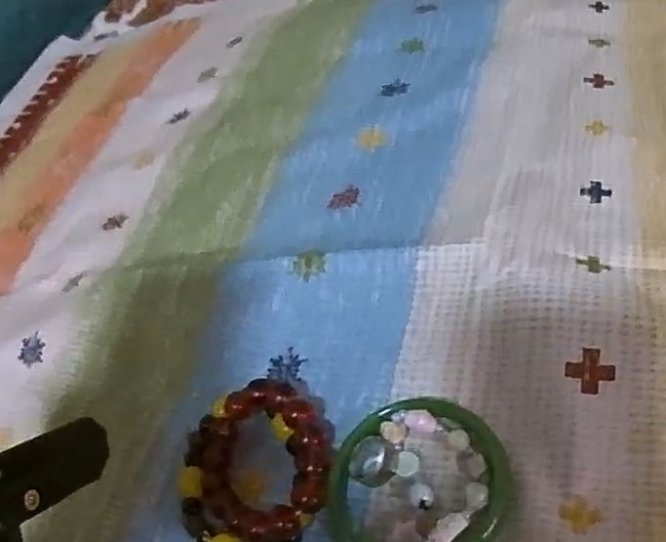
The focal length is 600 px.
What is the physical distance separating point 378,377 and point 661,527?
0.442 ft

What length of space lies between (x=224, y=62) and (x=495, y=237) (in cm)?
36.9

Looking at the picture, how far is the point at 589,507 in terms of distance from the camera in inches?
7.38

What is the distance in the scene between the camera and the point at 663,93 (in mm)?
334

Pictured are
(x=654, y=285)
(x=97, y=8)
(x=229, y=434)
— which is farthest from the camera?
(x=97, y=8)

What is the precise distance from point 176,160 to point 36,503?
1.153ft

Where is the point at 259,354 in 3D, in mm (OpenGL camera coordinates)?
(-37, -39, -295)

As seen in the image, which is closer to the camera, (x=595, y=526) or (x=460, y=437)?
(x=595, y=526)

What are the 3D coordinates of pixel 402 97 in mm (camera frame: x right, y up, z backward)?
(43, 122, -408)

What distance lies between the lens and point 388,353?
0.873 feet

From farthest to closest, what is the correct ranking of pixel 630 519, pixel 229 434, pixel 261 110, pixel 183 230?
pixel 261 110
pixel 183 230
pixel 229 434
pixel 630 519

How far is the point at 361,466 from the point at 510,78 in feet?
0.925

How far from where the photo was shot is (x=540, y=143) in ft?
1.082

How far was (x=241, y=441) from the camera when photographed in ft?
0.873

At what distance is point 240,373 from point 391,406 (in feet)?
0.280

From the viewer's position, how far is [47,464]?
14.1 centimetres

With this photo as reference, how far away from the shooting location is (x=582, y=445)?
204 mm

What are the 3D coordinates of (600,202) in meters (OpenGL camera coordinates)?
(0.132, 0.039, -0.283)

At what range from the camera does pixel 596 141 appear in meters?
0.318

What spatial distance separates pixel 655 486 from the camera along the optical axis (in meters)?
0.183

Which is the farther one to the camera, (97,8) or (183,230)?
(97,8)

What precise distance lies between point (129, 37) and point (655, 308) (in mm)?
734

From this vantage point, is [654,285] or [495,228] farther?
[495,228]
